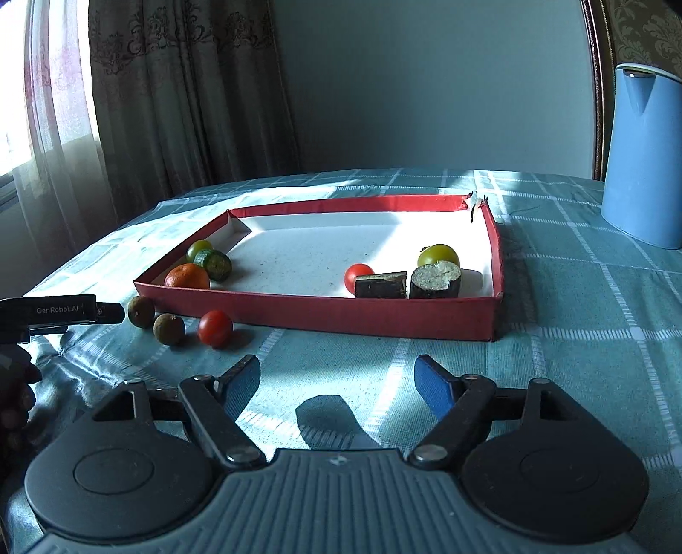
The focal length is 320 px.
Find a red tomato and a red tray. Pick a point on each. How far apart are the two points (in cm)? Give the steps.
Red tomato: at (214, 328), depth ≈ 21.8 cm
Red tray: at (384, 318), depth ≈ 19.8 cm
Gap across the image ≈ 11.8 cm
Depth gap = 21.8 - 19.8 = 2.0 cm
Straight-line distance = √(gap across the image² + depth gap²) = √(11.8² + 2.0²) = 12.0 cm
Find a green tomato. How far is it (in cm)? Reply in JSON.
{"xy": [197, 248], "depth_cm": 32.0}
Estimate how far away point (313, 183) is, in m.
0.60
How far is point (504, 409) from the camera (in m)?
0.08
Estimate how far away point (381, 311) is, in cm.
19.5
